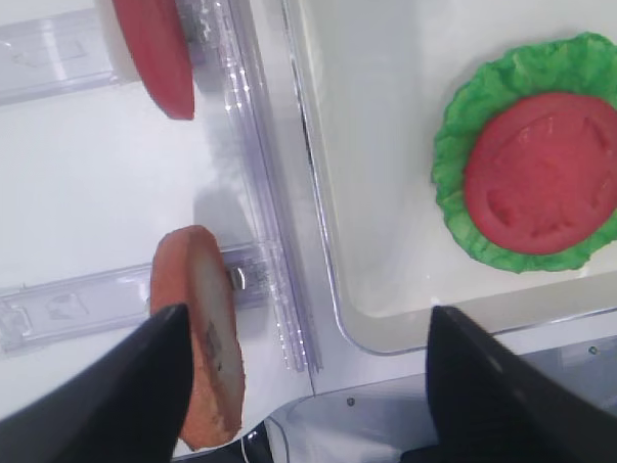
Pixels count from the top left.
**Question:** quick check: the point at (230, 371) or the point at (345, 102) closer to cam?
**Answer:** the point at (230, 371)

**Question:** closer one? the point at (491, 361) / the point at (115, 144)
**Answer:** the point at (491, 361)

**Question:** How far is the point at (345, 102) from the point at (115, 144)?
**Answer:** 4.6 in

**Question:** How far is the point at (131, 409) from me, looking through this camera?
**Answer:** 3.3 in

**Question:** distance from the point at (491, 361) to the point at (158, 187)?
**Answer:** 8.1 in

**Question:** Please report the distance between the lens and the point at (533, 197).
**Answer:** 9.7 in

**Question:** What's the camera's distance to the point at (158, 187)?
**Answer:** 10.2 in

